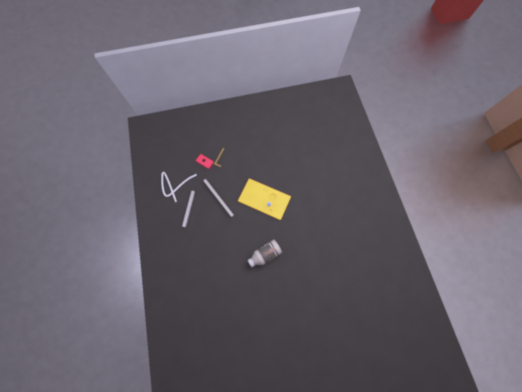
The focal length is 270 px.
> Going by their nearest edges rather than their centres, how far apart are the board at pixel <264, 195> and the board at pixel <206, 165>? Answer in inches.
7 in
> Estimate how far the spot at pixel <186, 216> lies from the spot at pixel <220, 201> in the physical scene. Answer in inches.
6 in
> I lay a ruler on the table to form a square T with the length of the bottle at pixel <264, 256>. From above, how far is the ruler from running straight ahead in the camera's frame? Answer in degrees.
31°
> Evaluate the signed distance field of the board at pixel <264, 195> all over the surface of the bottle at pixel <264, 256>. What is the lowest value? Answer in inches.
4 in
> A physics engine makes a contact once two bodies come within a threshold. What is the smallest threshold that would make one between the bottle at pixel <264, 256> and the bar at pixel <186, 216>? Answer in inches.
11 in
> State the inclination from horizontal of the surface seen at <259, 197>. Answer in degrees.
0°
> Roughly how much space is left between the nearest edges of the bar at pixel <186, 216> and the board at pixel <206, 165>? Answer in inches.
5 in
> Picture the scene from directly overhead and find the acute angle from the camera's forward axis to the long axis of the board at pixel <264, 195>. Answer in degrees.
65°
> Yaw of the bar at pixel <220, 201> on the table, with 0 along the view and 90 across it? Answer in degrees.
38°
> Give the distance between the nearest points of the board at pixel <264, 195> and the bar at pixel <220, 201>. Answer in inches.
2 in
